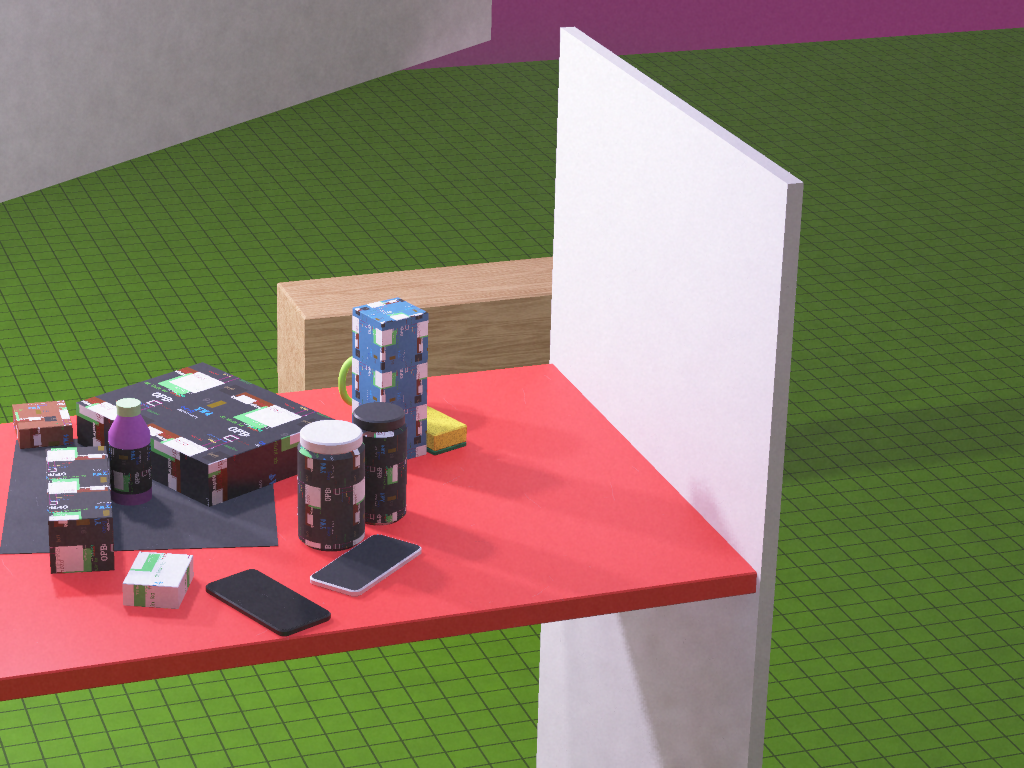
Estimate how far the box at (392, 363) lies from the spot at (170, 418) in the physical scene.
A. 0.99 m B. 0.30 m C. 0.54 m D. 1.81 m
B. 0.30 m
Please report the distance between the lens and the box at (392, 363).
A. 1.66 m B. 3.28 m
B. 3.28 m
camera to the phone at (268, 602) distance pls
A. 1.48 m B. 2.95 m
B. 2.95 m
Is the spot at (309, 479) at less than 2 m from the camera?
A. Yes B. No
B. No
